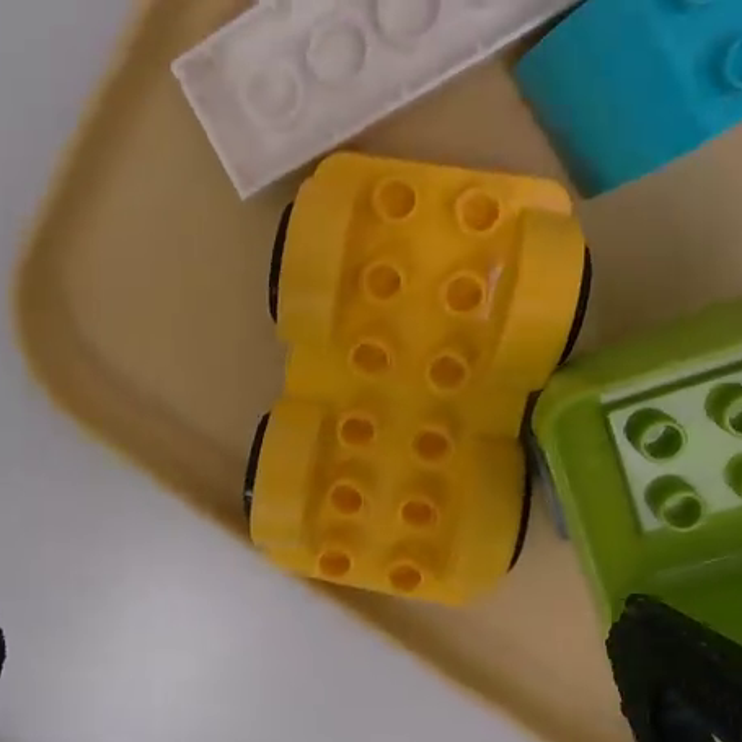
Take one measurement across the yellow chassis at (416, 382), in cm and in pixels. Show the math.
True span ≈ 9.3 cm
Opposite edges: (387, 594), (446, 166)
Span in pixels = √((446 - 387)² + (594 - 166)²) = 432 px
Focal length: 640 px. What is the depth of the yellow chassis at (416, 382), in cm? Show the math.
Depth = focal length × true span / span in pixels = 640 × 9.3 / 432 = 13.8 cm
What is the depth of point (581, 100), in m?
0.12
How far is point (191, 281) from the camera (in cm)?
16.0
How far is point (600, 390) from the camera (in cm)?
11.3
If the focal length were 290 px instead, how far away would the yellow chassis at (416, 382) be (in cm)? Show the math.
Depth = focal length × true span / span in pixels = 290 × 9.3 / 432 = 6.2 cm
